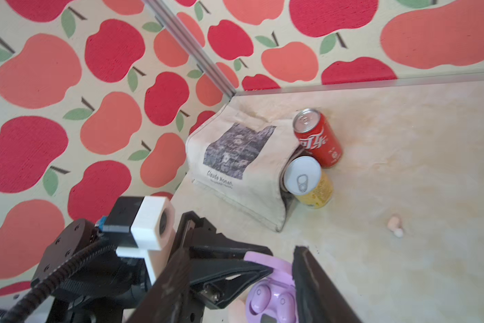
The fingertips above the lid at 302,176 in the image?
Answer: No.
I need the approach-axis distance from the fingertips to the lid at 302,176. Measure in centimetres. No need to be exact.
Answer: The lid at 302,176 is 29 centimetres ahead.
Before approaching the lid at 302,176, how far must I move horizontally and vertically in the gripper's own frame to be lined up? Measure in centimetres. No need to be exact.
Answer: It's 12 centimetres to the right and 18 centimetres down.
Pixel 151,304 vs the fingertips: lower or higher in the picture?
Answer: In the picture, pixel 151,304 appears lower than the fingertips.
